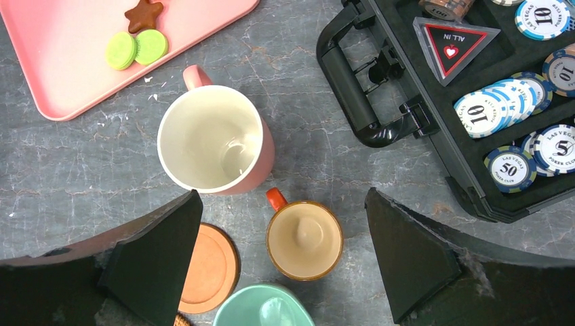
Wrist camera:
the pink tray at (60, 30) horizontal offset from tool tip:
29 cm to the left.
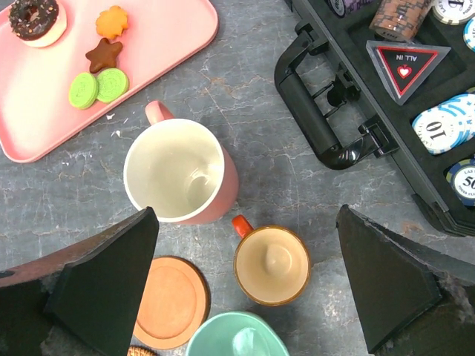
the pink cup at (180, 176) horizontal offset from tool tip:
7 cm to the left.
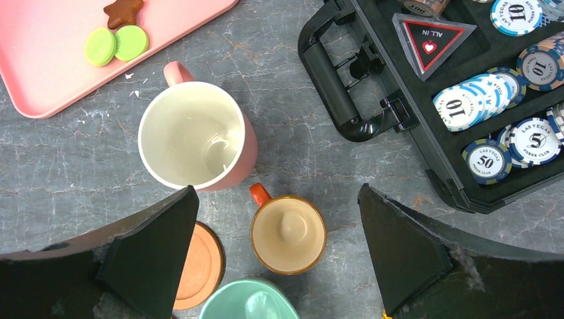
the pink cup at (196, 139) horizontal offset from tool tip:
8 cm to the left.
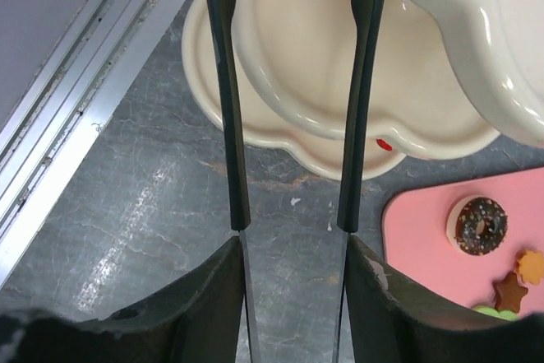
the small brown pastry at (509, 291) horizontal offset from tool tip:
26 cm to the right.
